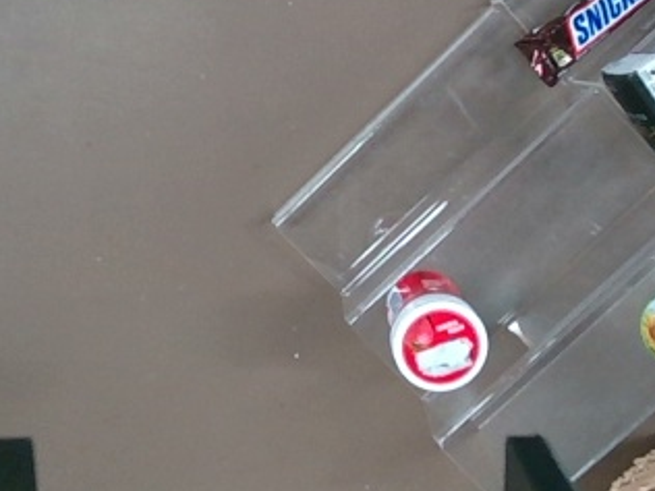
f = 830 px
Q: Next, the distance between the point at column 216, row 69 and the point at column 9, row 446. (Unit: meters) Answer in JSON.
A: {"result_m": 0.496}
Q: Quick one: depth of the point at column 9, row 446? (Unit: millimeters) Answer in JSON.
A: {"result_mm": 138}
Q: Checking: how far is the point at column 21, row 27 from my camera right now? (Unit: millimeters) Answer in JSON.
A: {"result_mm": 601}
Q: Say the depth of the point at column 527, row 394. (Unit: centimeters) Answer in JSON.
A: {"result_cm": 56.0}
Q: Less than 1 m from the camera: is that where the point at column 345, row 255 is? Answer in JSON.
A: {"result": true}
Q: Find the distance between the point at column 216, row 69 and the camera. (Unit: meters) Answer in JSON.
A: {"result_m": 0.604}
